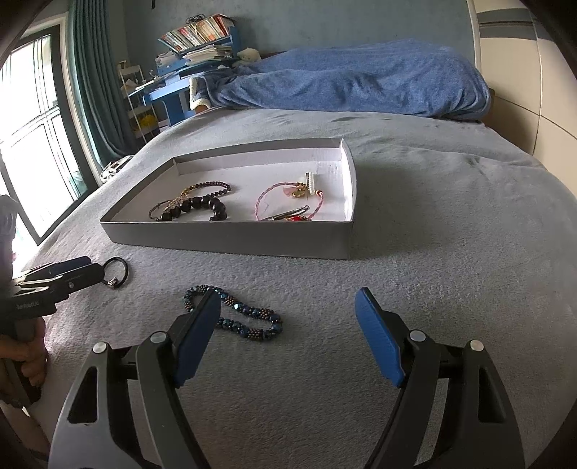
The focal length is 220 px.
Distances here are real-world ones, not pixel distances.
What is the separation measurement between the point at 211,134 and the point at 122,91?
71.51 inches

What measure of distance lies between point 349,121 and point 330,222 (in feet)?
1.638

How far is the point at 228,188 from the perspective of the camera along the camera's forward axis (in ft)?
0.905

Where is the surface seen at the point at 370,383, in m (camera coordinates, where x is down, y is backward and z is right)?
(0.079, -0.094, 0.045)

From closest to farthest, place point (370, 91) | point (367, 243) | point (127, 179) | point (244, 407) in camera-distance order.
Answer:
point (244, 407)
point (367, 243)
point (127, 179)
point (370, 91)

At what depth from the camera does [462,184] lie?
0.231m

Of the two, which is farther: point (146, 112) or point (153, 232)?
point (146, 112)

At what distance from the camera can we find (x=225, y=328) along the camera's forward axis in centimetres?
13.2

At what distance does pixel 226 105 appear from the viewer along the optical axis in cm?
88.2

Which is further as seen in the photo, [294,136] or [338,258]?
[294,136]

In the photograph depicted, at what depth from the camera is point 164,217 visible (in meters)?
0.235

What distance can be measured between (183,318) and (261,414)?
0.066 metres

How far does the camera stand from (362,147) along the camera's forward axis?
0.362 metres

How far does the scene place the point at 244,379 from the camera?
105mm

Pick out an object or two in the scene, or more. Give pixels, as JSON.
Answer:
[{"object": "blue bead bracelet", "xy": [234, 319]}]

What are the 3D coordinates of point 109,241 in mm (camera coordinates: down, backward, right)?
(7, -236, -245)

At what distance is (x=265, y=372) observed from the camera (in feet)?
0.356

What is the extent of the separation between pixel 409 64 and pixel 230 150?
90.3cm
